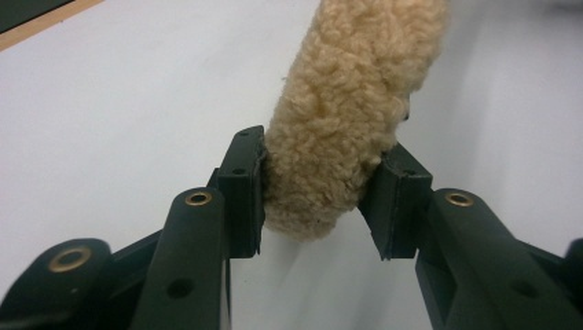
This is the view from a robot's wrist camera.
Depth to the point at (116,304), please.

The camera is 5.9cm from the point at (116,304).

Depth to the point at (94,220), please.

The camera is 16.8cm from the point at (94,220).

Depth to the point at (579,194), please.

The camera is 16.3cm from the point at (579,194).

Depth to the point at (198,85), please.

The camera is 25.0cm from the point at (198,85).

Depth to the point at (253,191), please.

The camera is 8.1cm from the point at (253,191).

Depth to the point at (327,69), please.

The camera is 8.3cm from the point at (327,69).

